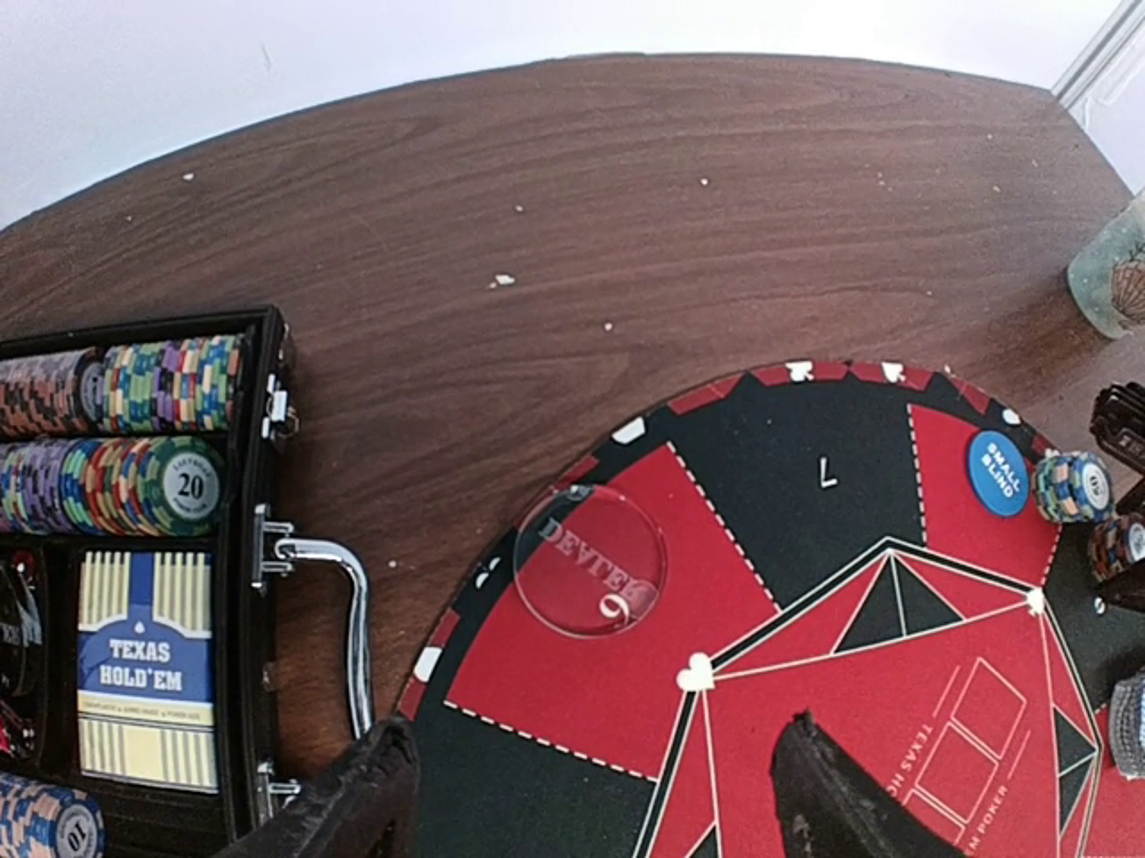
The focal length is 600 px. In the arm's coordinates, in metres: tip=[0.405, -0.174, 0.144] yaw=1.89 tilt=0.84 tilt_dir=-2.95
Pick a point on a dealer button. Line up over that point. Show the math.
Dealer button: pixel (589, 560)
Going straight down, the gripper lands at: (548, 718)
Gap right in the image ~ 0.014 m
Gap up in the image ~ 0.062 m
Image right, in the arm's axes = (cos(yaw), sin(yaw)) = (cos(1.89), sin(1.89)) = (-0.314, 0.949)
Image up, in the arm's axes = (-sin(yaw), cos(yaw)) = (-0.949, -0.314)
Move = gap right * image right + gap up * image up = 0.014 * (-0.314, 0.949) + 0.062 * (-0.949, -0.314) = (-0.063, -0.006) m
Goal = tip + move = (0.405, -0.174) + (-0.063, -0.006) = (0.342, -0.180) m
Distance to move = sqrt((-0.063)**2 + (-0.006)**2) = 0.063 m
Lined up before moving (within 0.02 m)? 0.063 >= 0.02, so no
